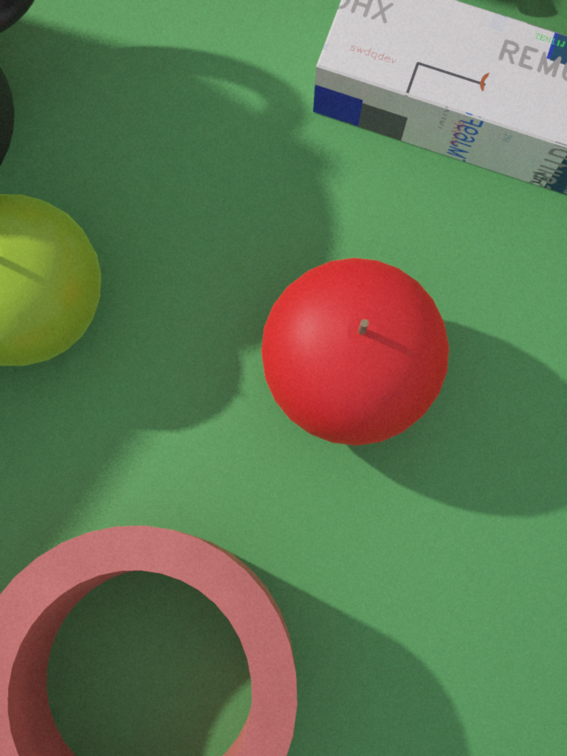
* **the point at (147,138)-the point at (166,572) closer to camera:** The point at (166,572)
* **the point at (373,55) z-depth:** 339 mm
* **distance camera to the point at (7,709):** 283 mm
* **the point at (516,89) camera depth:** 337 mm
